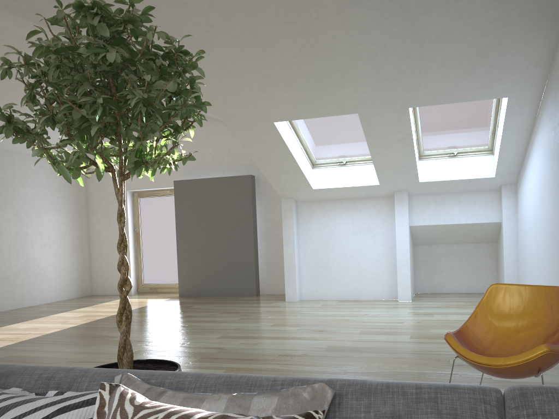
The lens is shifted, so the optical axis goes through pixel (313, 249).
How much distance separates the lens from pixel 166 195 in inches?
391

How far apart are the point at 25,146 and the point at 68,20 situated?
8.12m

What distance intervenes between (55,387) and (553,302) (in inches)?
103

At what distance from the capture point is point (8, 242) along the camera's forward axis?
8373 millimetres

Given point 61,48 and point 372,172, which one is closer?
point 61,48

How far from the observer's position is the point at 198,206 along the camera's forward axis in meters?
9.19

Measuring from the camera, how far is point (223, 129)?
934cm

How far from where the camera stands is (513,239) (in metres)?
7.08

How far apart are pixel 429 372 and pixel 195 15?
12.2ft

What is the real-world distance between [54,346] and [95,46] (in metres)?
4.54

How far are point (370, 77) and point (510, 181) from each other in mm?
3070

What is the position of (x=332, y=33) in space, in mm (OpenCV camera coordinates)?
(178, -2017, 4507)

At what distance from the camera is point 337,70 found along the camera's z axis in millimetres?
4992

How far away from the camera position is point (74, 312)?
25.2 feet

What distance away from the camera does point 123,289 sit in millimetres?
1935

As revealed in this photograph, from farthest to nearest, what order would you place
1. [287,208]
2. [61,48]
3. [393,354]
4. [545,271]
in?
[287,208], [545,271], [393,354], [61,48]

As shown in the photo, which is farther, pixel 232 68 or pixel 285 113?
pixel 285 113

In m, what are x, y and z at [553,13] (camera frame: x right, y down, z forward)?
(2.06, -2.02, 4.15)

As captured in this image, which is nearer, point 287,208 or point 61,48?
point 61,48

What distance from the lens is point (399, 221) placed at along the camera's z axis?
24.6 feet

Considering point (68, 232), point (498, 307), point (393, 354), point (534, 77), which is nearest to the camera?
point (498, 307)

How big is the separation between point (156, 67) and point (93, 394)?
1209 millimetres

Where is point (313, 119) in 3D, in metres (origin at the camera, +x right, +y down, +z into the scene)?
(0.00, -1.75, 6.50)
